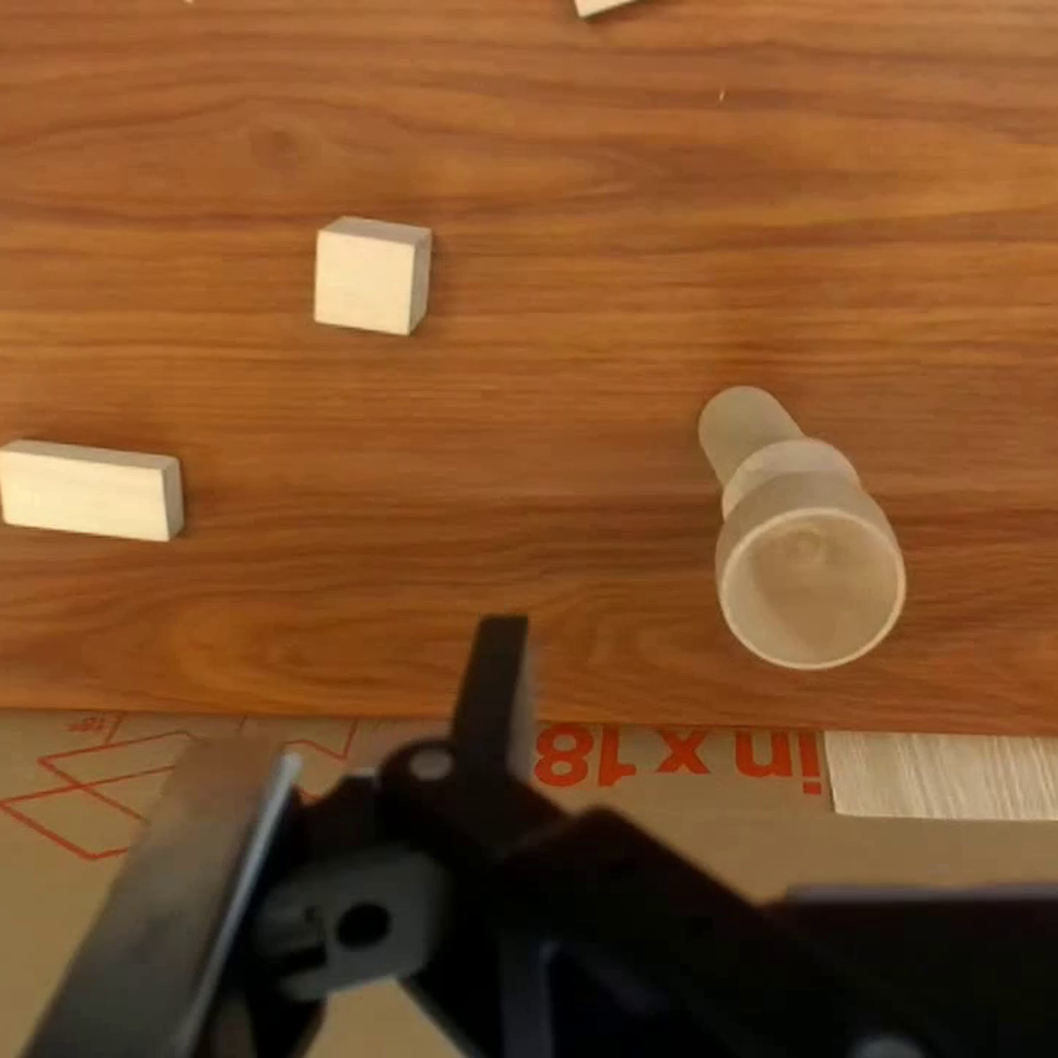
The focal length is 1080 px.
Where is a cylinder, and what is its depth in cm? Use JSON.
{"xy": [744, 423], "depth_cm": 35.0}
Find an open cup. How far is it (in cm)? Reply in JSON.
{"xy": [810, 589], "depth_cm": 28.6}
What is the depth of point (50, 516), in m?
0.394
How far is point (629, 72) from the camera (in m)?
0.337
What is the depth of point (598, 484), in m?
0.397
